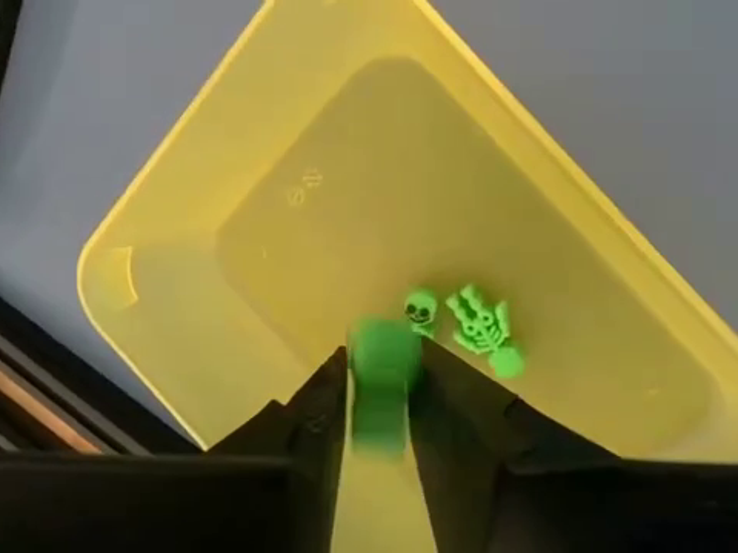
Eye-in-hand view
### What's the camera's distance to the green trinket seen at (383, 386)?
8.9cm, roughly.

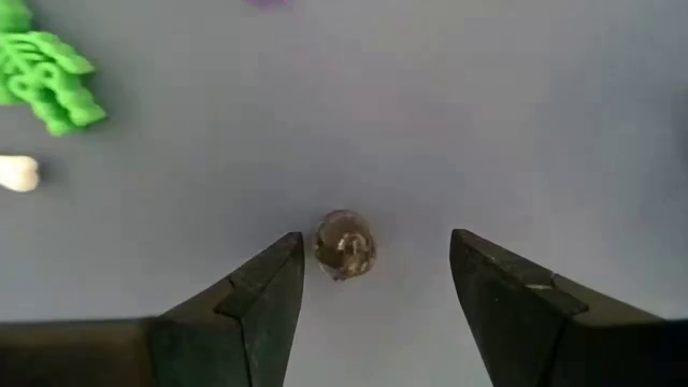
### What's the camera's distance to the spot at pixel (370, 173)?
10.7cm, roughly.

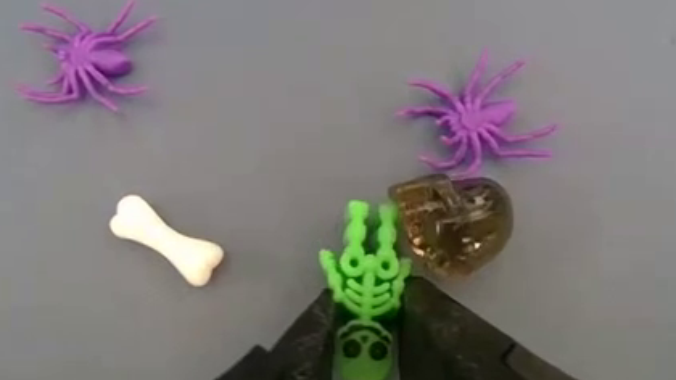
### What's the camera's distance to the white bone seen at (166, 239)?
10.6cm, roughly.

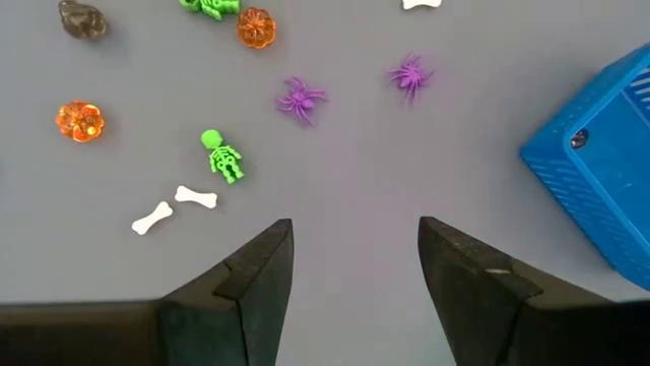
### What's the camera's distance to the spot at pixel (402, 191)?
22.1cm, roughly.

